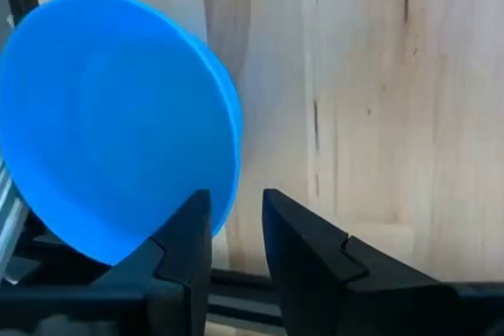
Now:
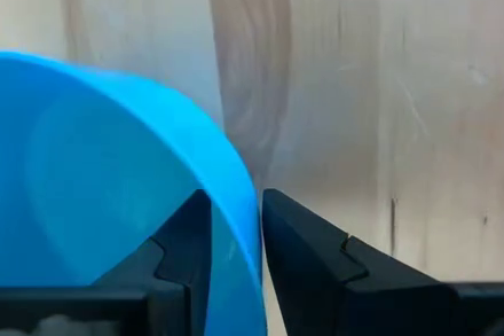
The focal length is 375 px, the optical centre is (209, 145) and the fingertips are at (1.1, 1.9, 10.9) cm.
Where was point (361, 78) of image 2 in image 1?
[292, 21]
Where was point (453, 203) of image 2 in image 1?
[350, 102]
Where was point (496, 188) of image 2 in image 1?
[374, 89]
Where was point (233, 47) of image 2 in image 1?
[214, 4]
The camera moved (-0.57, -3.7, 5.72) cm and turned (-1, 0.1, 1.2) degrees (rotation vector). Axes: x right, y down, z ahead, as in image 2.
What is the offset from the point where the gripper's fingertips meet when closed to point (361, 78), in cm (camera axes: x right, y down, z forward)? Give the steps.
In image 1: (292, 21)
Lens distortion: small
Without the rotation = (292, 21) rotated by (1, -0.1, -1.2) degrees = (289, 12)
Disparity in x = 289 - 361 = -72 px
Pixels from centre = 289 - 209 = 80 px
Depth = (focal length * move right - pixels from centre * move ahead) / disparity = (375 * (-0.57) - 80 * 5.72) / (-72) = (-213.75 - 457.6) / (-72) = -671.35 / (-72) = 9.3 cm
Right of the camera = (x - centre x) * depth / focal length = (361 - 209) * 9.3 / 375 = 3.8 cm
Down from the camera = (y - centre y) * depth / focal length = (78 - 145) * 9.3 / 375 = -1.7 cm
From the fingertips = (right, down, depth) - fingertips = (3.8, -1.7, 9.3) - (1.1, 1.9, 10.9) = (2.7, -3.6, -1.6) cm
Between the fingers? no
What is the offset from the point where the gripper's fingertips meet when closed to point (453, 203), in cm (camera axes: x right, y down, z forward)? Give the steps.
In image 1: (350, 102)
Lens distortion: small
Without the rotation = (350, 102) rotated by (1, -0.1, -1.2) degrees = (349, 92)
Disparity in y = 92 - 203 = -111 px
Pixels from centre = 92 - 145 = -53 px
Depth = (focal length * move down - pixels from centre * move ahead) / disparity = (375 * (-3.7) - (-53) * 5.72) / (-111) = (-1387.5 - (-303.16)) / (-111) = -1084.34 / (-111) = 9.8 cm
Right of the camera = (x - centre x) * depth / focal length = (453 - 209) * 9.8 / 375 = 6.4 cm
Down from the camera = (y - centre y) * depth / focal length = (203 - 145) * 9.8 / 375 = 1.5 cm
From the fingertips = (right, down, depth) - fingertips = (6.4, 1.5, 9.8) - (1.1, 1.9, 10.9) = (5.3, -0.4, -1.1) cm
Between the fingers? no
